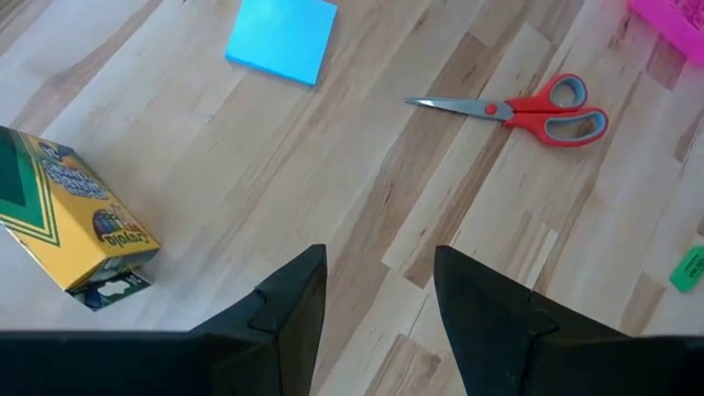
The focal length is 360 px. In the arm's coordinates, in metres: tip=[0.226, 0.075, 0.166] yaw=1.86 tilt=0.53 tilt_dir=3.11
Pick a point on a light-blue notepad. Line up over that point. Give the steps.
Light-blue notepad: pixel (284, 40)
Going straight down, the gripper lands at: (326, 259)
Gap right in the picture ≈ -0.039 m
Gap up in the picture ≈ 0.185 m
Picture right, in the arm's axes = (cos(yaw), sin(yaw)) = (cos(1.86), sin(1.86)) = (-0.285, 0.958)
Picture up, in the arm's axes = (-sin(yaw), cos(yaw)) = (-0.958, -0.285)
Move = gap right × picture right + gap up × picture up = -0.039 × (-0.285, 0.958) + 0.185 × (-0.958, -0.285) = (-0.166, -0.090) m
Target = tip + move = (0.226, 0.075) + (-0.166, -0.090) = (0.060, -0.015) m
Length of the move = √((-0.166)² + (-0.090)²) = 0.189 m
Lined up to begin with (within 0.02 m)? 0.189 ≥ 0.02, so no
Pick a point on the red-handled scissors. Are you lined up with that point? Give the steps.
Red-handled scissors: pixel (528, 110)
Going straight down, the gripper lands at: (326, 259)
Gap right in the picture ≈ 0.191 m
Gap up in the picture ≈ 0.139 m
Picture right, in the arm's axes = (cos(yaw), sin(yaw)) = (cos(1.86), sin(1.86)) = (-0.285, 0.958)
Picture up, in the arm's axes = (-sin(yaw), cos(yaw)) = (-0.958, -0.285)
Move = gap right × picture right + gap up × picture up = 0.191 × (-0.285, 0.958) + 0.139 × (-0.958, -0.285) = (-0.188, 0.143) m
Target = tip + move = (0.226, 0.075) + (-0.188, 0.143) = (0.038, 0.218) m
Length of the move = √((-0.188)² + 0.143²) = 0.236 m
Lined up (within 0.02 m)? 0.236 ≥ 0.02, so no
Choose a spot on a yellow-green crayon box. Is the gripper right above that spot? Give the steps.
Yellow-green crayon box: pixel (70, 224)
Going straight down, the gripper lands at: (326, 259)
Gap right in the picture ≈ -0.149 m
Gap up in the picture ≈ 0.019 m
Picture right, in the arm's axes = (cos(yaw), sin(yaw)) = (cos(1.86), sin(1.86)) = (-0.285, 0.958)
Picture up, in the arm's axes = (-sin(yaw), cos(yaw)) = (-0.958, -0.285)
Move = gap right × picture right + gap up × picture up = -0.149 × (-0.285, 0.958) + 0.019 × (-0.958, -0.285) = (0.024, -0.148) m
Target = tip + move = (0.226, 0.075) + (0.024, -0.148) = (0.250, -0.073) m
Length of the move = √(0.024² + (-0.148)²) = 0.150 m
Lined up (within 0.02 m)? 0.150 ≥ 0.02, so no
